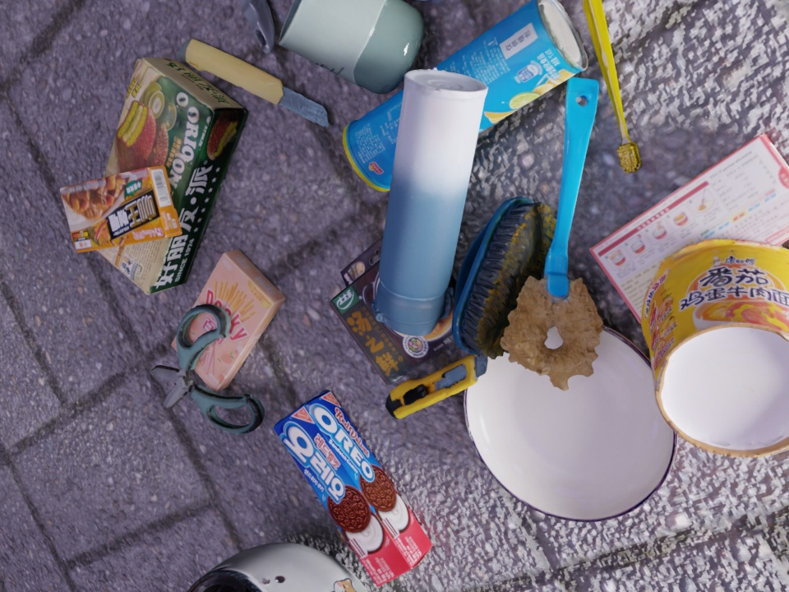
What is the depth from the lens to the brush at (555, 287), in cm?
61.1
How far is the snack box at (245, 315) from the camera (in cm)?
86.8
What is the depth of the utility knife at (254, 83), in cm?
77.7
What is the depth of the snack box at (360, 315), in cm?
73.5
